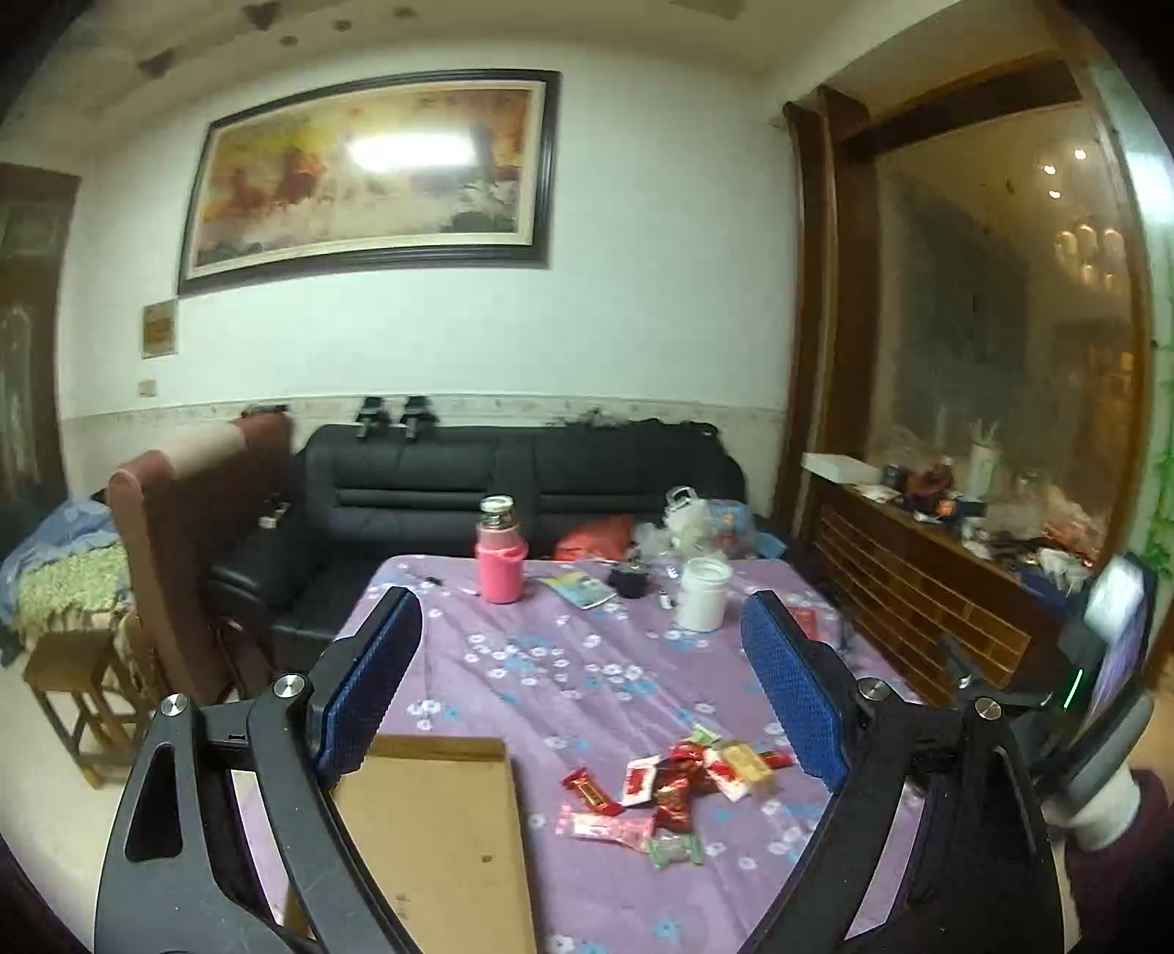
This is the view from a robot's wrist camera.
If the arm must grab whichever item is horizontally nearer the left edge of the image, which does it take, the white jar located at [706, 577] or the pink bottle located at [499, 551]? the pink bottle
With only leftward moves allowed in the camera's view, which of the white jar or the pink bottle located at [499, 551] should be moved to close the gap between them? the white jar
